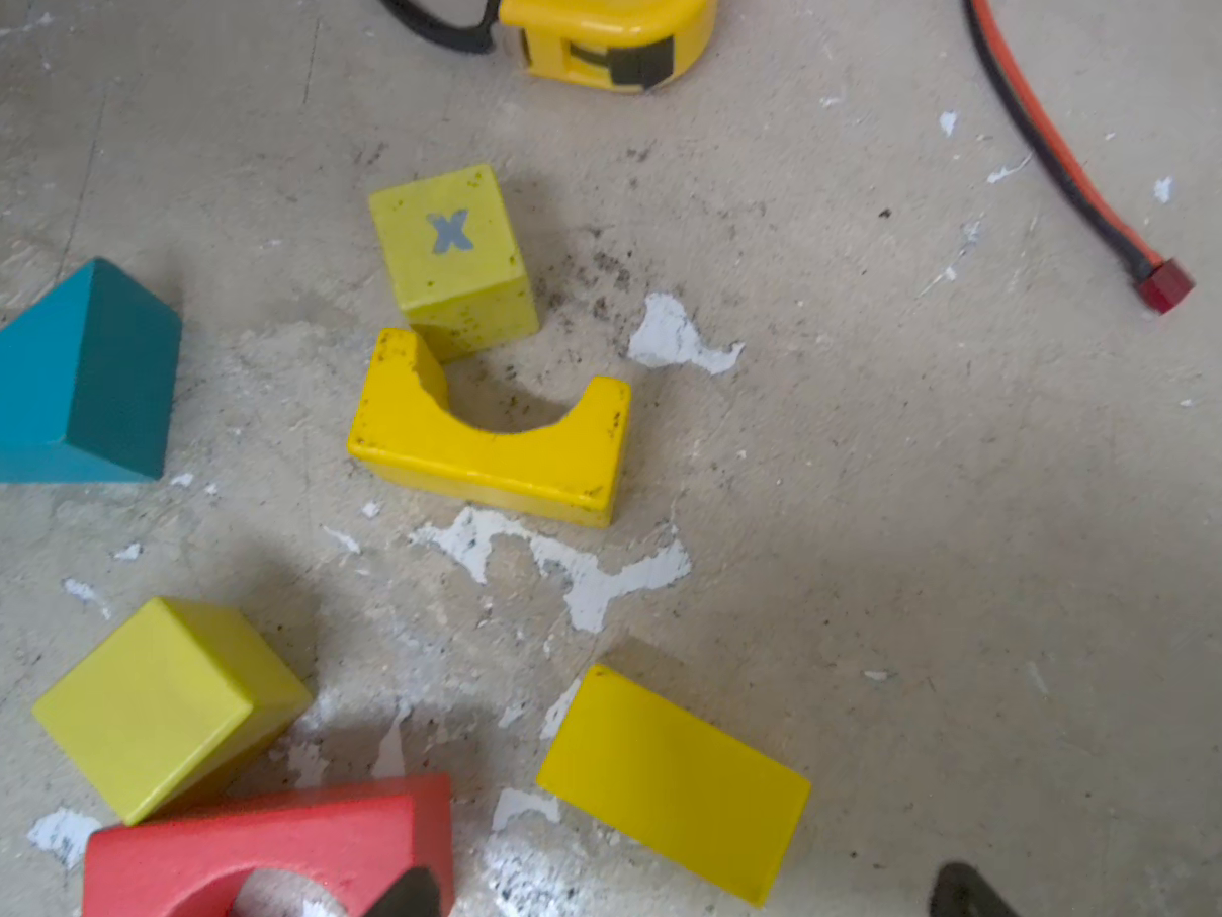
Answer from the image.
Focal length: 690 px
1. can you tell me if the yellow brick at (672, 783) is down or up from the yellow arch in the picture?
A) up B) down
B
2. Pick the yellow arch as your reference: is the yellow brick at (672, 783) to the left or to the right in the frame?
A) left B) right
B
